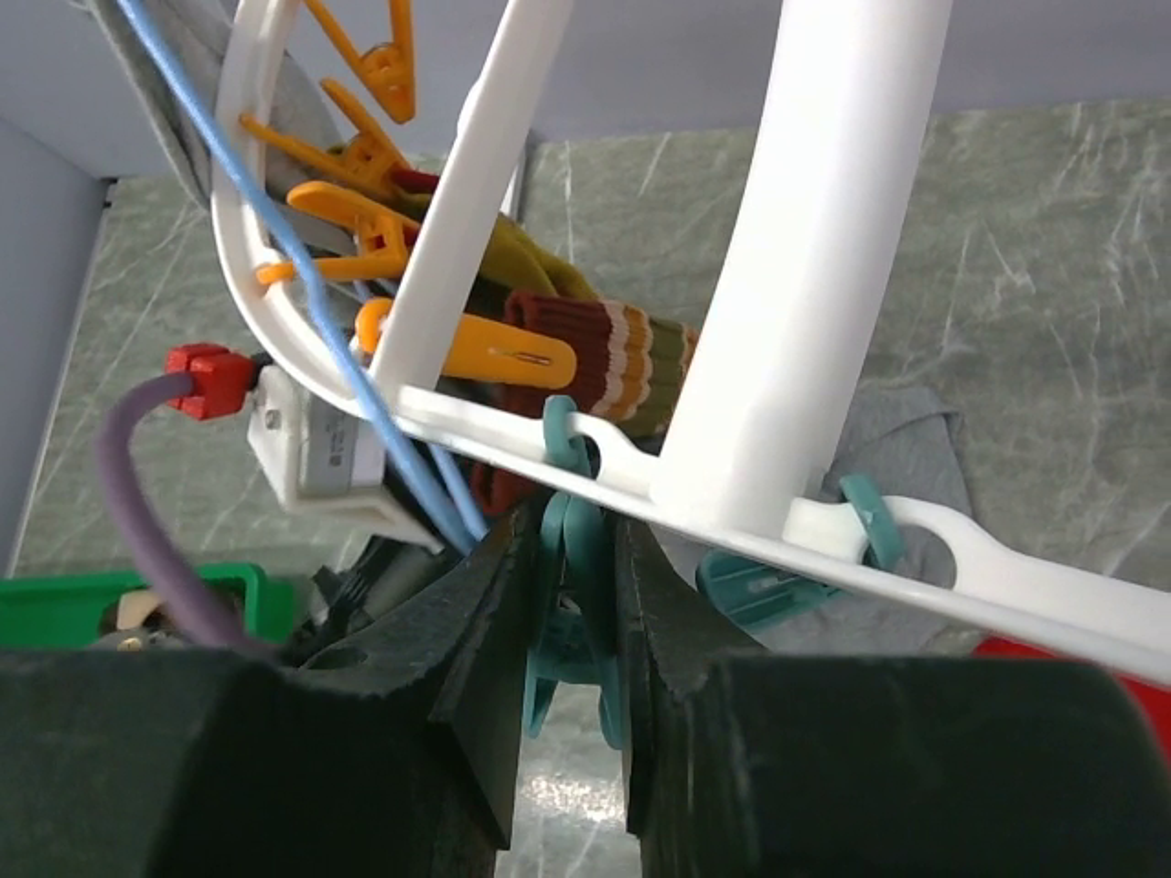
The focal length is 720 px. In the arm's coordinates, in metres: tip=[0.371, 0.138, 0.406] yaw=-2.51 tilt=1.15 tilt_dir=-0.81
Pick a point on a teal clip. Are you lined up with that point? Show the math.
Teal clip: pixel (571, 650)
Going straight down, the gripper lands at: (573, 524)
Error right in the picture ≈ 0.001 m
Error up in the picture ≈ -0.026 m
Picture right, in the arm's axes = (cos(yaw), sin(yaw)) = (cos(-2.51), sin(-2.51)) = (-0.807, -0.590)
Picture up, in the arm's axes = (-sin(yaw), cos(yaw)) = (0.590, -0.807)
Move = error right × picture right + error up × picture up = 0.001 × (-0.807, -0.590) + (-0.026) × (0.590, -0.807) = (-0.016, 0.020) m
New position = tip + move = (0.371, 0.138) + (-0.016, 0.020) = (0.355, 0.158) m
Distance to move = √((-0.016)² + 0.020²) = 0.026 m
Lined up (within 0.02 m)? 0.026 ≥ 0.02, so no
